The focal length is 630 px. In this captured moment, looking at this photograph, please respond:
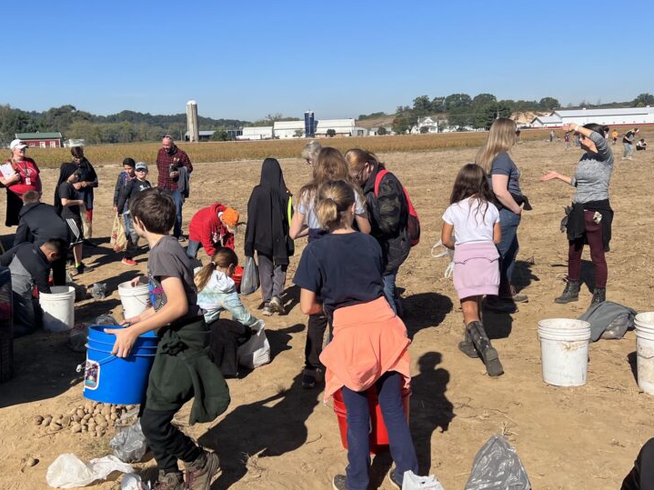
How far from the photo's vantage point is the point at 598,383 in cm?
508

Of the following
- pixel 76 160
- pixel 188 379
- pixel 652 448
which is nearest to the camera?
pixel 652 448

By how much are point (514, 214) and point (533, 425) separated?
2.50m

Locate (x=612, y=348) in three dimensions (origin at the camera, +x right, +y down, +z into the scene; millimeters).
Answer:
(2539, 921, 5813)

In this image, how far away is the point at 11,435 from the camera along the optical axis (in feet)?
14.2

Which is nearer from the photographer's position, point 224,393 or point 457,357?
point 224,393

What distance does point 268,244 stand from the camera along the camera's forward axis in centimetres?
672

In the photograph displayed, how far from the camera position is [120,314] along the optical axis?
288 inches

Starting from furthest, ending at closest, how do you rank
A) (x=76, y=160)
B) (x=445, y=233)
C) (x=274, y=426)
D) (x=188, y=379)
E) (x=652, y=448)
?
(x=76, y=160)
(x=445, y=233)
(x=274, y=426)
(x=188, y=379)
(x=652, y=448)

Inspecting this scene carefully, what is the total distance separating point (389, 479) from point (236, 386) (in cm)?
184

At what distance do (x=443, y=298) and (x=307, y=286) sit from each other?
14.9ft

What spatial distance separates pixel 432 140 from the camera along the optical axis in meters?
68.4

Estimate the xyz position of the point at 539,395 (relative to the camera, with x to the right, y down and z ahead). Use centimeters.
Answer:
(160, 113, 490)

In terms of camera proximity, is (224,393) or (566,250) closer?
(224,393)

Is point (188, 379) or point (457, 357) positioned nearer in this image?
point (188, 379)

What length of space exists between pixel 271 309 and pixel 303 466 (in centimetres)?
326

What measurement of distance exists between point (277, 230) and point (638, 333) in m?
3.46

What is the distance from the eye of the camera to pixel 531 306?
7.15m

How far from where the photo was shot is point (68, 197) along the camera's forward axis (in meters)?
9.41

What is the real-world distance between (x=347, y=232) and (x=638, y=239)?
28.1 feet

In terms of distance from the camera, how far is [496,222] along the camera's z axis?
516 cm

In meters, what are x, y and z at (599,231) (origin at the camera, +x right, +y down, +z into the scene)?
(2.69, -0.14, 6.40)

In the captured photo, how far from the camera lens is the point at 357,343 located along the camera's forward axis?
3.27 metres
